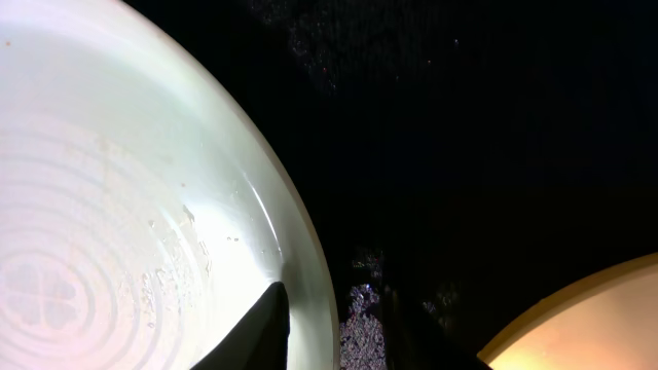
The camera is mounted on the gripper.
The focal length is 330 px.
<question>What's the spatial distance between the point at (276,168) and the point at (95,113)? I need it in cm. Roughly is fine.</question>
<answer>5</answer>
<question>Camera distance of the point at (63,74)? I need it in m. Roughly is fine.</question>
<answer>0.09</answer>
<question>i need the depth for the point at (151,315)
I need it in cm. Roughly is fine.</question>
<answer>10</answer>
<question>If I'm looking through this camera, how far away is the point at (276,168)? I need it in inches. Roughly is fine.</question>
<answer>3</answer>
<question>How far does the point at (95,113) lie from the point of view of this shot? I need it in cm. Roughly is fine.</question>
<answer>9</answer>
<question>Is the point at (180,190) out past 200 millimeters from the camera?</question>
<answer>Nope.</answer>
